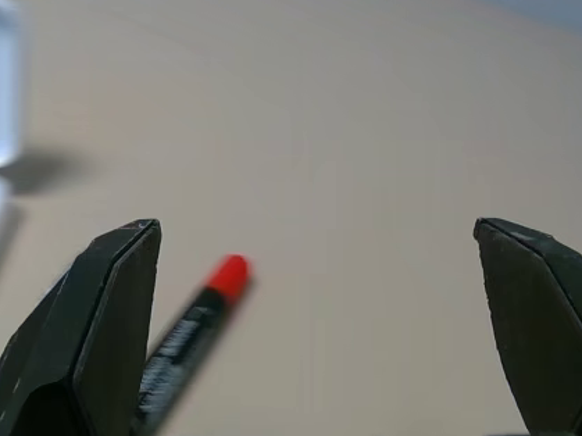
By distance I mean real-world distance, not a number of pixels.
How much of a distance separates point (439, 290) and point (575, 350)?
0.228 m

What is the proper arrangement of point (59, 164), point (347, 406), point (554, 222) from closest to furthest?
1. point (347, 406)
2. point (59, 164)
3. point (554, 222)

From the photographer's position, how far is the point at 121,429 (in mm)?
91

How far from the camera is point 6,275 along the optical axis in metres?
0.241

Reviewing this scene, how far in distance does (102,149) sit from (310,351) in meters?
0.175

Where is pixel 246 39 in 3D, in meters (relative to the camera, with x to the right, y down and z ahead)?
(-0.041, -0.164, 0.501)

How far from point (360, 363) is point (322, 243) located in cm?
7.8

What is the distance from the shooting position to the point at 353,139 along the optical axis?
403mm

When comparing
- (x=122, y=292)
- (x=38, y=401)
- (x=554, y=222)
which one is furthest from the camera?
(x=554, y=222)

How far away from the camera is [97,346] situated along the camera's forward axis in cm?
7.9

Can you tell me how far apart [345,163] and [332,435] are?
199 millimetres

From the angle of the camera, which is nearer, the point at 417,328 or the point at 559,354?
the point at 559,354

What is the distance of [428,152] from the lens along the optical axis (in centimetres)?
41.6

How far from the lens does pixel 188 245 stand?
28.3cm

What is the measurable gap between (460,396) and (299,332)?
0.259ft

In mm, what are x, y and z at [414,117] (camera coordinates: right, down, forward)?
(102, -83, 454)

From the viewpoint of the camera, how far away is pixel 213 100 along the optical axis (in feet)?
1.311

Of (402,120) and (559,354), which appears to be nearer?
(559,354)

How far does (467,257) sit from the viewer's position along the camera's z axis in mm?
333

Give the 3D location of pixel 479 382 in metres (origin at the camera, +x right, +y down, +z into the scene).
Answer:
(0.089, 0.078, 0.262)

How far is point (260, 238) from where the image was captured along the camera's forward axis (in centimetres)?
30.3

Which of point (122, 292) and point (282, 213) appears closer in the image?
point (122, 292)

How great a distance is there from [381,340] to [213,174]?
0.461ft
